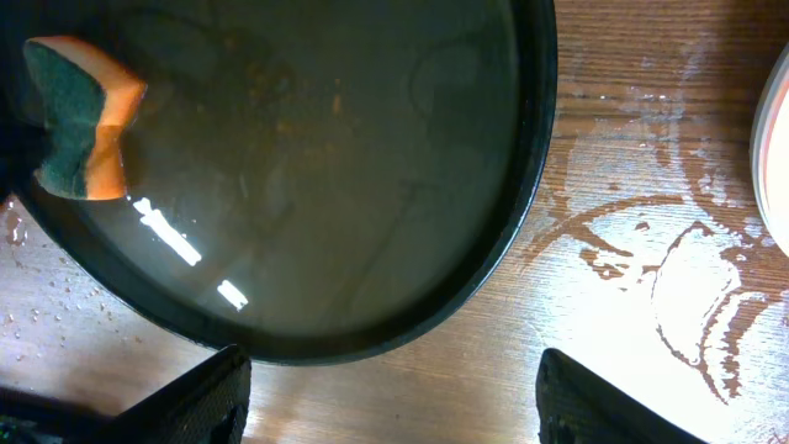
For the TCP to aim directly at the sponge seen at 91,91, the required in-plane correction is 6.8 inches left and 1.7 inches up.
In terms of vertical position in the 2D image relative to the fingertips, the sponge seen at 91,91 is further up.
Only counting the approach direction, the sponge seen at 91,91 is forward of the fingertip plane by 6.5 inches.
